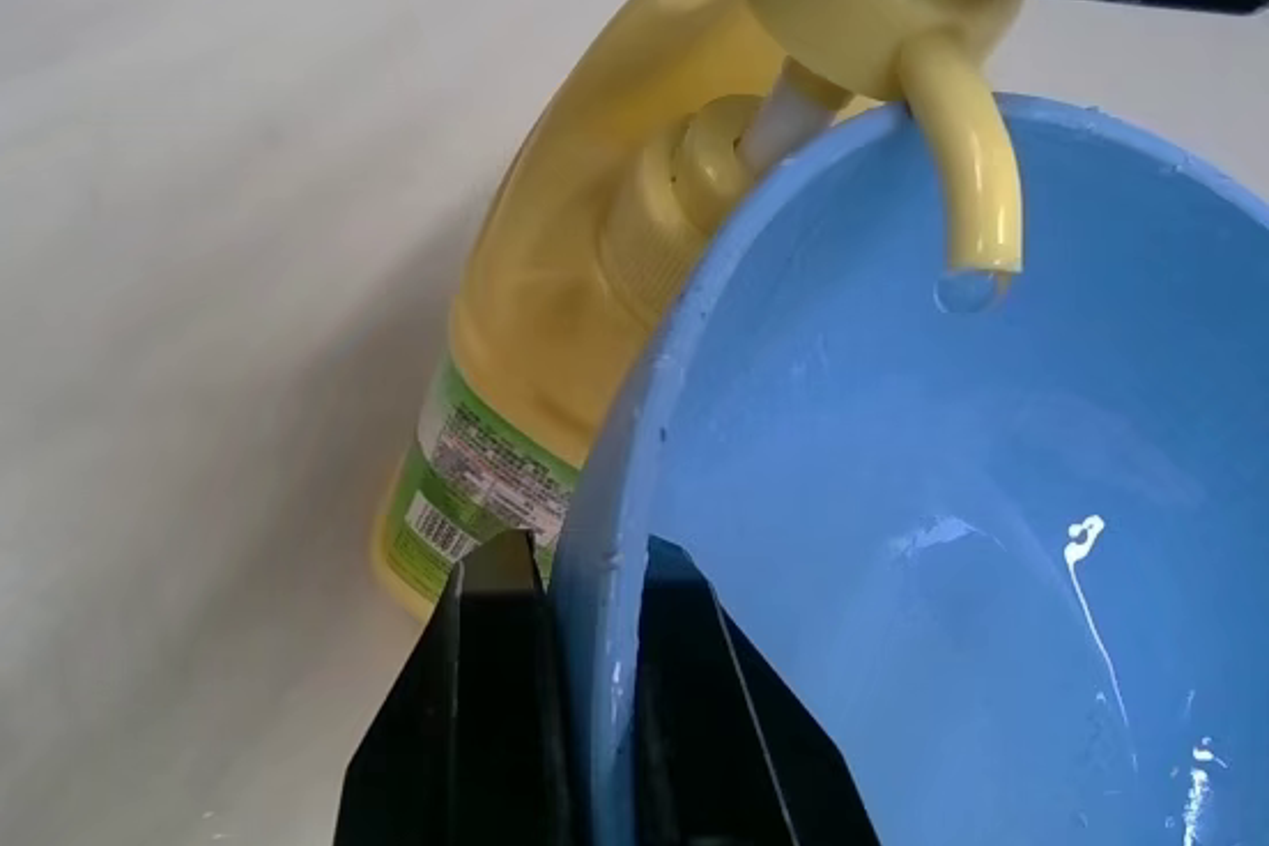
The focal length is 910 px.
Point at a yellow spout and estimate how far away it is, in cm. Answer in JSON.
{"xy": [955, 109], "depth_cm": 8.1}
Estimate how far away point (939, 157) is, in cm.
8.2
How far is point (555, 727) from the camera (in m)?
0.063
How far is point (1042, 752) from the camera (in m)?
0.142
